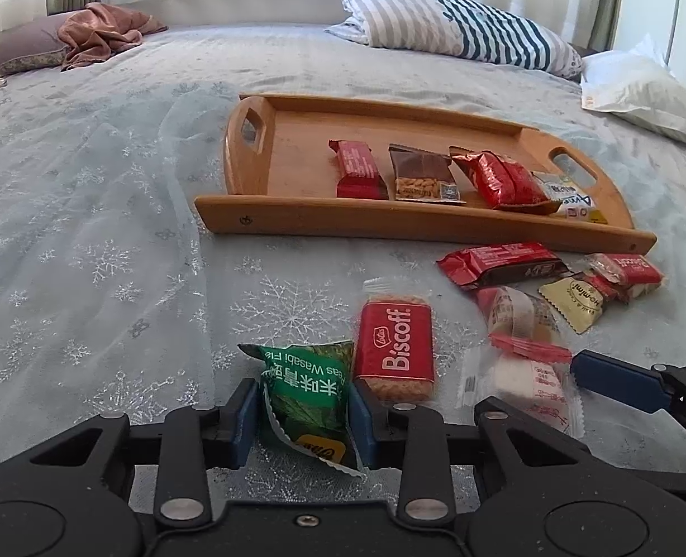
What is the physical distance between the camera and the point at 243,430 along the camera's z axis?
10.2 cm

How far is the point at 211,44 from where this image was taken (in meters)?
0.928

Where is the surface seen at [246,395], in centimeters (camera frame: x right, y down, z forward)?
(-2.9, 3.6, 12.0)

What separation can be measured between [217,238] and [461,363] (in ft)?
0.538

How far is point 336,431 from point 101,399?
0.335 ft

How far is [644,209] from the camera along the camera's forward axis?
389 millimetres

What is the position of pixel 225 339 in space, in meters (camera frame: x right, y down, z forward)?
(-0.055, 0.029, 0.190)

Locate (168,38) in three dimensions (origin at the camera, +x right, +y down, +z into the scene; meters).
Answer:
(-0.531, -0.766, 1.074)

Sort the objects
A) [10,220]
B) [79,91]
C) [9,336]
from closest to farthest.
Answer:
1. [9,336]
2. [10,220]
3. [79,91]

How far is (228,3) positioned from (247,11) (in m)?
0.088

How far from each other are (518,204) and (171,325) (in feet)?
0.808

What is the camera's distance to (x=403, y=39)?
1085 millimetres

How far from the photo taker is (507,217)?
27.2 centimetres

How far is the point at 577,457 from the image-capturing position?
72mm

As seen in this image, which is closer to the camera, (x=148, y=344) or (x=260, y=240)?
(x=148, y=344)

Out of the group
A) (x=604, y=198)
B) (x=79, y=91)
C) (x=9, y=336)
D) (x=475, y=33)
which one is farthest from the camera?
(x=475, y=33)

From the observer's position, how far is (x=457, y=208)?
269mm

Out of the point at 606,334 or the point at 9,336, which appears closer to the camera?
the point at 9,336

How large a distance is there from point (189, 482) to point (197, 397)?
103 millimetres

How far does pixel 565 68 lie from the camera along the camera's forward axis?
48.86 inches

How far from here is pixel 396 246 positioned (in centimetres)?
26.9

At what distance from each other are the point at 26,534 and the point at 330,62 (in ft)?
2.907

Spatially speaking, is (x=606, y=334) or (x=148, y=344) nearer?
(x=148, y=344)
